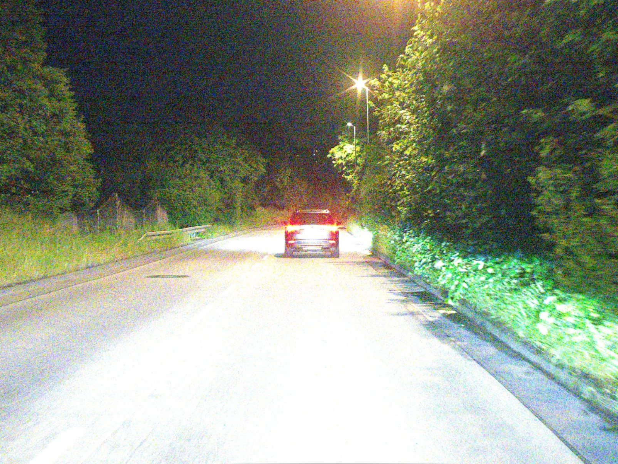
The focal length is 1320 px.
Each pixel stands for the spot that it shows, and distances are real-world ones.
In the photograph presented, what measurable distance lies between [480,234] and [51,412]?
7.04 meters

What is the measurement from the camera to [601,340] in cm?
1023

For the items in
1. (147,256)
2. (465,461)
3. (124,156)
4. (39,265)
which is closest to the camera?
(465,461)

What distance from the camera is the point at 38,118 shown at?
95.6ft

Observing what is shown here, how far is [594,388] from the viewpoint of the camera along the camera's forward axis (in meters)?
10.7

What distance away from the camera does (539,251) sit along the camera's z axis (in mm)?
14882

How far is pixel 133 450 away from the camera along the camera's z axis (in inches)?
341

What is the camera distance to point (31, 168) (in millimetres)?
31754

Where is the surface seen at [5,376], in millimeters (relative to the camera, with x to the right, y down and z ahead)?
(-2850, 1345, 12487)

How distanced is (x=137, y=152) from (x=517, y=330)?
60.2 m

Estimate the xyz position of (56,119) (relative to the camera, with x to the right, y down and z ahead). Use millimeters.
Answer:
(-5803, -2576, 30561)

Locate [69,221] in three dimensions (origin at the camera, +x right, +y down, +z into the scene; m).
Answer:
(-7.25, -0.31, 40.21)

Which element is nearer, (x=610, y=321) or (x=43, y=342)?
(x=610, y=321)

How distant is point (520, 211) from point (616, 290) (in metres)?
6.29

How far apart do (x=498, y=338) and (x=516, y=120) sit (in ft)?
8.63

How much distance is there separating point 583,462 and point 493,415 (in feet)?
6.44

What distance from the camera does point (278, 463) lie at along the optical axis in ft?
26.8

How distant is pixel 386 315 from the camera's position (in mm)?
19850

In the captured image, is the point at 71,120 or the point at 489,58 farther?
the point at 71,120

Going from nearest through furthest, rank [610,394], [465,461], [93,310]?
[465,461] < [610,394] < [93,310]

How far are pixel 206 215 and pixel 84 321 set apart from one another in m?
48.4

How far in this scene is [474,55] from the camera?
17857 millimetres

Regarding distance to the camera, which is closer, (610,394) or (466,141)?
(610,394)
